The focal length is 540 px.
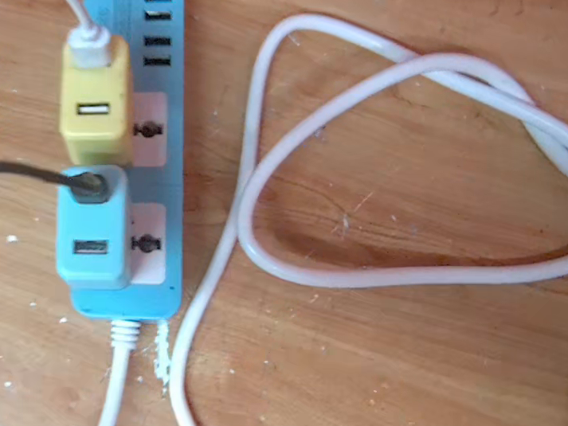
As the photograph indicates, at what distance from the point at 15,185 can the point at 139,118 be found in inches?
2.96

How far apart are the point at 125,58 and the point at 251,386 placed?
151mm

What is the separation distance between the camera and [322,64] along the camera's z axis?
11.96 inches

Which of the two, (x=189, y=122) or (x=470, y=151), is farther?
(x=470, y=151)

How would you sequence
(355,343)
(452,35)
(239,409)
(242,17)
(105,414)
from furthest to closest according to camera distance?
(452,35) > (242,17) > (355,343) > (239,409) > (105,414)

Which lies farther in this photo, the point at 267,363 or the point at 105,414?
the point at 267,363

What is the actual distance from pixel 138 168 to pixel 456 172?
0.155 m

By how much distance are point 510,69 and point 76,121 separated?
0.223 metres

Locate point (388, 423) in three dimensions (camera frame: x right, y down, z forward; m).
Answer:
(0.041, 0.088, 0.273)

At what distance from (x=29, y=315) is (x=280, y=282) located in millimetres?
124

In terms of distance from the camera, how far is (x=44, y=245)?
0.249m

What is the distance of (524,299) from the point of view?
299 millimetres

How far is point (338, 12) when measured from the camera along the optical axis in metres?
0.312

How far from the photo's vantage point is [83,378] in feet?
0.791

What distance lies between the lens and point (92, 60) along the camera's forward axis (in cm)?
19.3

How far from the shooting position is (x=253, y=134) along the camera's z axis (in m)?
0.280

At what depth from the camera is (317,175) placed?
290 mm

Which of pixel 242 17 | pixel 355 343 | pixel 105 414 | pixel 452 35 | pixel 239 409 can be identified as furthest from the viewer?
pixel 452 35

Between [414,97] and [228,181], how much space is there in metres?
0.100

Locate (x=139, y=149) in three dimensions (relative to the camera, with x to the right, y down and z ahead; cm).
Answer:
(-6.5, -2.8, 24.1)

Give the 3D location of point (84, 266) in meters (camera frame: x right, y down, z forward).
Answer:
(-0.072, 0.018, 0.189)

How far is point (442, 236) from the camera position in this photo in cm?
29.8

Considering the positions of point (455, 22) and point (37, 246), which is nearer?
point (37, 246)
